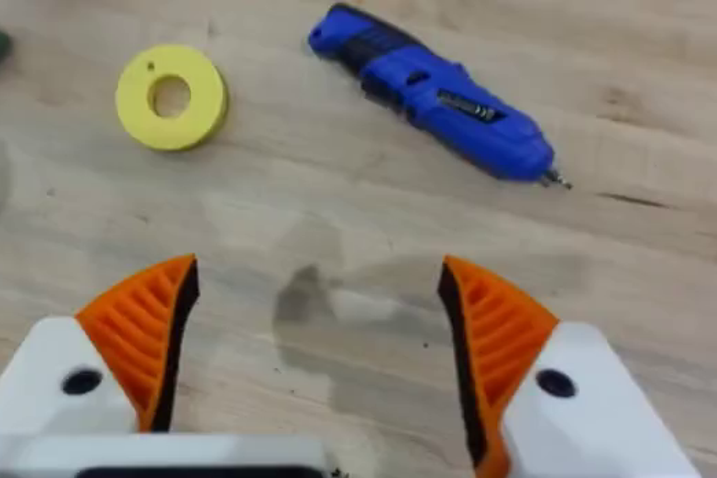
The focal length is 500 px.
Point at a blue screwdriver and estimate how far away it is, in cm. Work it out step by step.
Location: (419, 83)
Opposite edges: (427, 130), (465, 71)
Span in pixels = sqrt((465 - 427)^2 + (130 - 71)^2) = 70 px
Real span ≈ 5.1 cm
Distance from the camera = focal length * real span / span in pixels = 500 * 5.1 / 70 = 36.4 cm
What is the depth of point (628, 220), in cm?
39.4
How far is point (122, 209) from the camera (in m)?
0.425
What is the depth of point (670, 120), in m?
0.396
